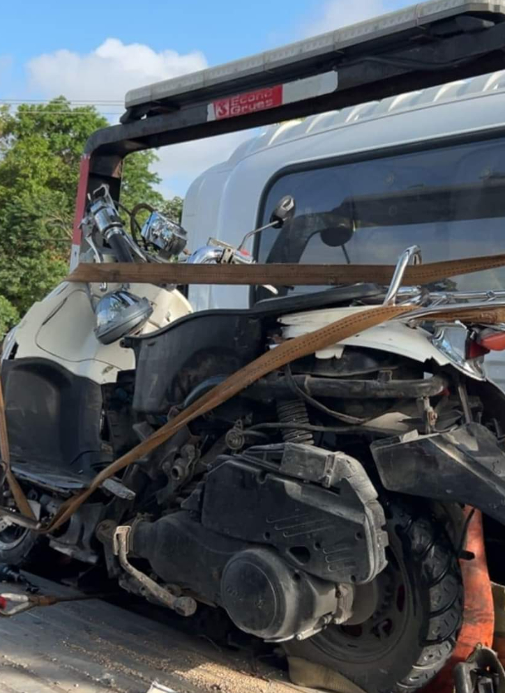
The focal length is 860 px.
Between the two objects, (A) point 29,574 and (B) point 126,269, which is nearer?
(B) point 126,269

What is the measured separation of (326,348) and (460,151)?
4.82ft

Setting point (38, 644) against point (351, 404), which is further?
point (38, 644)

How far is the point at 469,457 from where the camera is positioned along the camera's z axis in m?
2.47

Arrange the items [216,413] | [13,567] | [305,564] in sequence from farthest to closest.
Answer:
1. [13,567]
2. [216,413]
3. [305,564]

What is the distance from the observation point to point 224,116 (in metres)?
3.41

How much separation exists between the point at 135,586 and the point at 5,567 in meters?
1.47

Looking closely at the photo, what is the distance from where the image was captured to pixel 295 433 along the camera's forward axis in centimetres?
280

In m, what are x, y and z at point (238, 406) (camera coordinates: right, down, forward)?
(-0.05, 0.21, 3.05)

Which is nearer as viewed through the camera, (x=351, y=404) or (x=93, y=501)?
(x=351, y=404)

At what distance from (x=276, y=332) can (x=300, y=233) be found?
5.07ft

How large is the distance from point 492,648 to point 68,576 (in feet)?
7.98

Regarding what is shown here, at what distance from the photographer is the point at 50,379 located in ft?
13.9

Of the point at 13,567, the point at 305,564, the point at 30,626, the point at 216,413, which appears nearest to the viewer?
the point at 305,564

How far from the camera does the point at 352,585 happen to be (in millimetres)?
2751

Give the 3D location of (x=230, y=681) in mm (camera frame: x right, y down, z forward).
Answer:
(-80, 1220, 3126)

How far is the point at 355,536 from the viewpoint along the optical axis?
2526 mm

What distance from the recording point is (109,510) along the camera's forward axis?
3.49 m

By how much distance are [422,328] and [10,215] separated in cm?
2202

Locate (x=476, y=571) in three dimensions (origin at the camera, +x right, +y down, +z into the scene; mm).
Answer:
(756, 761, 2900)

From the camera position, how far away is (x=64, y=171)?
26.8m

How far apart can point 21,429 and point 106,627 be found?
1077 mm

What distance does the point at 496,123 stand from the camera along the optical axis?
3.55 metres
